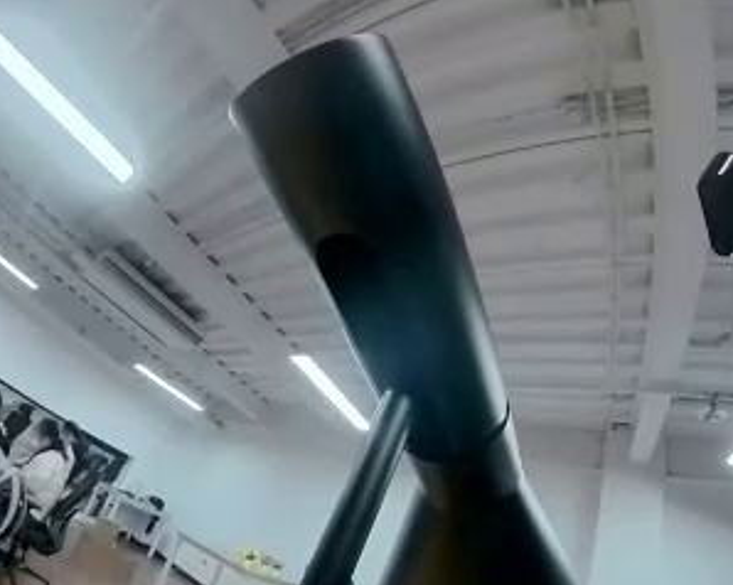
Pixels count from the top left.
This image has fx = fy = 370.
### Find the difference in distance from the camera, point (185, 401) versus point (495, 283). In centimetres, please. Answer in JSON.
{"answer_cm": 228}

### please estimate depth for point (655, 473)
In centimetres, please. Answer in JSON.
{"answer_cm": 238}

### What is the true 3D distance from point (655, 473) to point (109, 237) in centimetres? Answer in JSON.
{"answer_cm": 524}

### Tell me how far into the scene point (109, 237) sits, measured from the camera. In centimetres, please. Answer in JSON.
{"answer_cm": 316}

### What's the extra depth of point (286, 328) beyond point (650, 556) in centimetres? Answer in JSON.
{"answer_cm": 161}

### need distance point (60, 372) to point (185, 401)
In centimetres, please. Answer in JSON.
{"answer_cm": 175}

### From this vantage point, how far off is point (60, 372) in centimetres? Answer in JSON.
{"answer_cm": 386}

